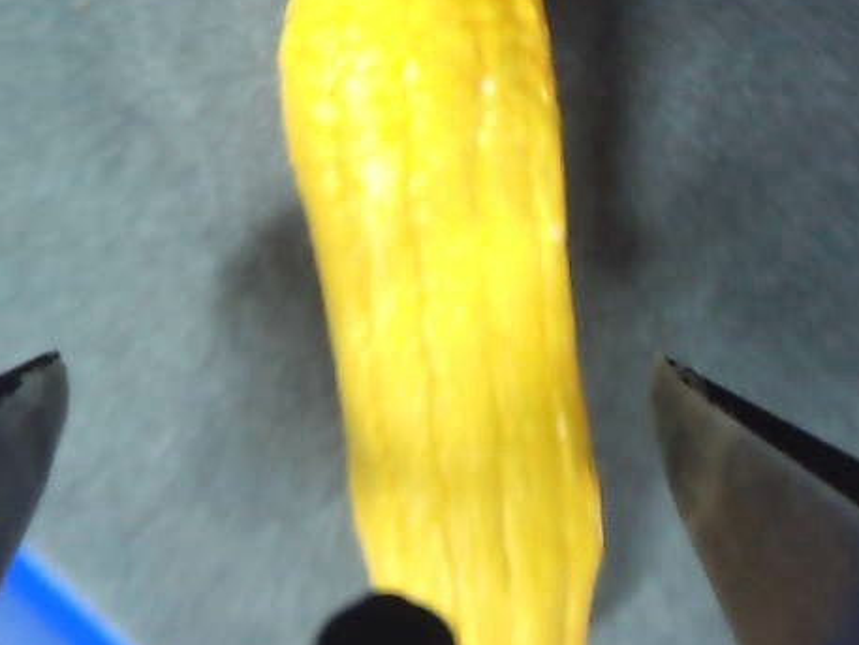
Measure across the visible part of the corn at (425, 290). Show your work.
True size ≈ 3.6 cm
Opposite edges: (324, 305), (568, 271)
Size in pixels = √((568 − 324)² + (305 − 271)²) = 246 px
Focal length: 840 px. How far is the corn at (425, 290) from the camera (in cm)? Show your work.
Depth = focal length × true size ÷ size in pixels = 840 × 3.6 ÷ 246 = 12.3 cm
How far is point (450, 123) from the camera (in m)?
0.114
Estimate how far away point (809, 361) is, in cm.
15.3
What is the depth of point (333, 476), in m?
0.166
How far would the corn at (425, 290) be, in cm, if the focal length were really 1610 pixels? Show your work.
Depth = focal length × true size ÷ size in pixels = 1610 × 3.6 ÷ 246 = 23.6 cm
